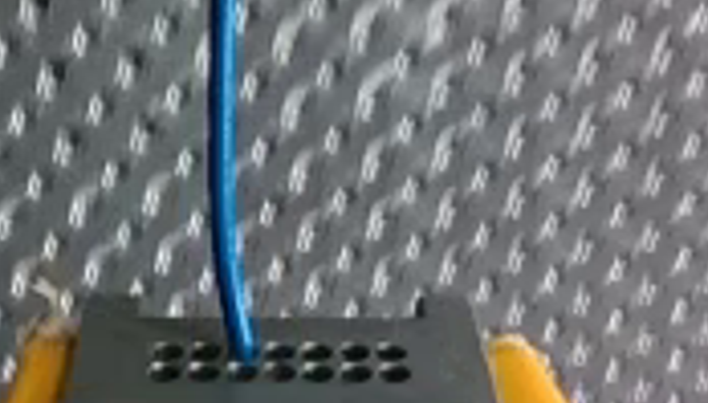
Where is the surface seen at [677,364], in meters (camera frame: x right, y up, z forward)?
(0.101, -0.051, 0.394)

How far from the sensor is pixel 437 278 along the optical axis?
0.359 m

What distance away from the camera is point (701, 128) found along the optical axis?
348 mm

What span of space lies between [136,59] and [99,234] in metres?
0.053

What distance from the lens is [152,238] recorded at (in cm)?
33.1

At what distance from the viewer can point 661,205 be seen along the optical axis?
1.180 ft

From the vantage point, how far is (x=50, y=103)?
0.304 metres

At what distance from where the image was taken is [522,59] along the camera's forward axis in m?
0.324

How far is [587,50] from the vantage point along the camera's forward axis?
1.074 feet

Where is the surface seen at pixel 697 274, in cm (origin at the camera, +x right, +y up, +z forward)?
(10.2, -2.2, 37.6)

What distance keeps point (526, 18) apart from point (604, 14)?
21mm

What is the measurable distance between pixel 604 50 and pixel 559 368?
108 millimetres

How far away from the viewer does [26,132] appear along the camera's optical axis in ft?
1.007

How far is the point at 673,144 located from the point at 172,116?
14.0 centimetres

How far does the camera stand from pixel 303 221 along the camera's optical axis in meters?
0.338

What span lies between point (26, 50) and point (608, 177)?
6.46 inches

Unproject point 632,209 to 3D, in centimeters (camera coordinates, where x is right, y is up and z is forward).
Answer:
(8.0, -0.2, 35.8)

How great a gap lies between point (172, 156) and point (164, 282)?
0.134ft
